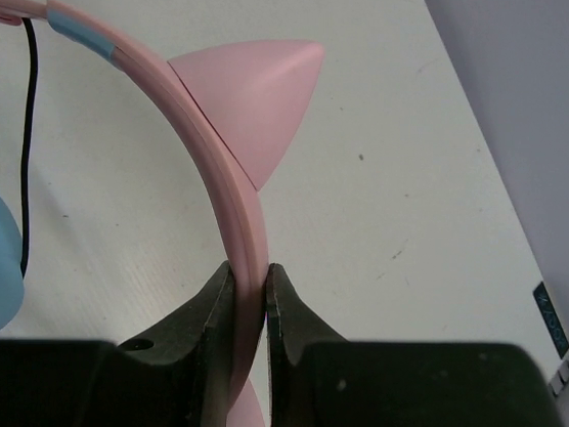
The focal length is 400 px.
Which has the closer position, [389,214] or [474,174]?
[389,214]

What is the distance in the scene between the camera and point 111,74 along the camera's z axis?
317mm

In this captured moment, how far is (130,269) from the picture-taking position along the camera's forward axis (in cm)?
29.9

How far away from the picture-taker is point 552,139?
0.499m

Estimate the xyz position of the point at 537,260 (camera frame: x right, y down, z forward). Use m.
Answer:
(0.357, 0.067, 0.571)

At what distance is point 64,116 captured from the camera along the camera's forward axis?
0.965 ft

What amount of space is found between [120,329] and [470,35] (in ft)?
1.728

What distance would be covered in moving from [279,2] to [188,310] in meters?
0.398

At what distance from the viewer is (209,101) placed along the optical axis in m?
0.122

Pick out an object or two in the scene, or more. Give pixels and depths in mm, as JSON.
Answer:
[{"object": "cat-ear point", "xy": [249, 79], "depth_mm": 129}, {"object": "pink headband", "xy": [233, 196], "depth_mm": 122}]

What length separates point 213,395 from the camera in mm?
83

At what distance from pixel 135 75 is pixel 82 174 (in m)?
0.207

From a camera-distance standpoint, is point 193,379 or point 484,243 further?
point 484,243

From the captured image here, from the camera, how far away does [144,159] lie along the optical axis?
0.319 metres

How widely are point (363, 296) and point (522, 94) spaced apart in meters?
0.326

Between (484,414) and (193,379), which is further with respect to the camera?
(193,379)

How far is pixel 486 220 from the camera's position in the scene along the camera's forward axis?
526mm

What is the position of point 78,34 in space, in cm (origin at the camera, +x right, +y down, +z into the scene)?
(-6.0, -5.2, 11.6)
